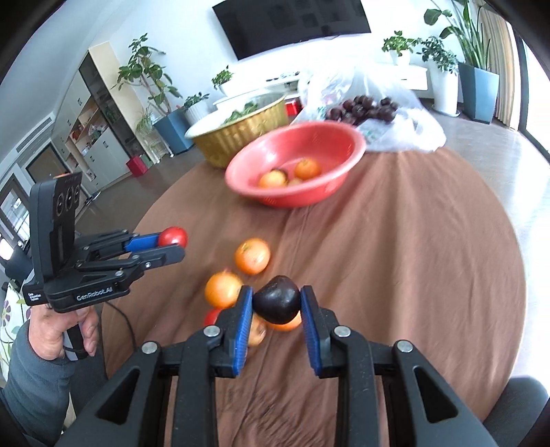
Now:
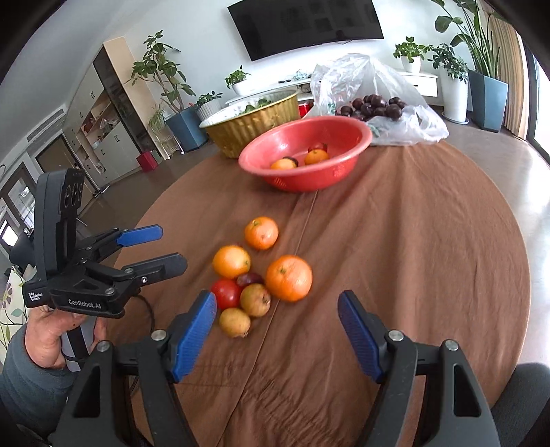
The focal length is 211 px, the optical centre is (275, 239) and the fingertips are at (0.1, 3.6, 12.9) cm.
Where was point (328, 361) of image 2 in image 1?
[323, 385]
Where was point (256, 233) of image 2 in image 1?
[247, 258]
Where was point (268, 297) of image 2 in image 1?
[263, 327]
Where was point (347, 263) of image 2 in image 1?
[342, 286]
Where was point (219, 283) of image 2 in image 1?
[212, 314]
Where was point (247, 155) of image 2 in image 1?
[234, 170]
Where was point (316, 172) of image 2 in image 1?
[307, 191]
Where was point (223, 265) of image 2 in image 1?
[215, 295]
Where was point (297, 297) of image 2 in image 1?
[291, 327]
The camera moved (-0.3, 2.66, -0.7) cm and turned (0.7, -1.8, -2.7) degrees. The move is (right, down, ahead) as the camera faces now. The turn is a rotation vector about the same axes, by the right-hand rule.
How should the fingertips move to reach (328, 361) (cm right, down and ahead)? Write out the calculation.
Same point in image 1: (323, 385)
Lens distortion: too large to triangulate
Estimated depth ≈ 13.9 cm
Right of the camera ≈ 4.0 cm
Down from the camera ≈ 9.3 cm
From the fingertips = (right, down, depth) - fingertips = (4.0, 9.3, 13.9) - (0.1, 3.6, 12.9) = (3.9, 5.7, 1.0) cm
If I closed now, would that point be between the fingertips? no
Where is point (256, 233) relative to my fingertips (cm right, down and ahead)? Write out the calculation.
Same point in image 1: (247, 258)
Lens distortion: small
With the camera's turn undone = (247, 258) rotated by (-0.7, 1.8, 2.7) degrees = (253, 259)
Parallax in y = 259 - 233 = 26 px
Pixels from centre = 259 - 239 = 20 px
Depth = (focal length × move down - pixels from centre × move ahead) / parallax = (211 × 2.66 - 20 × (-0.7)) / 26 = (561.26 - (-14)) / 26 = 575.26 / 26 = 22.1 cm
Right of the camera = (x - centre x) × depth / focal length = (256 - 275) × 22.1 / 211 = -2.0 cm
Down from the camera = (y - centre y) × depth / focal length = (233 - 239) × 22.1 / 211 = -0.6 cm
From the fingertips = (right, down, depth) - fingertips = (-2.0, -0.6, 22.1) - (0.1, 3.6, 12.9) = (-2.1, -4.2, 9.2) cm
If I closed now, would that point be between the fingertips? no
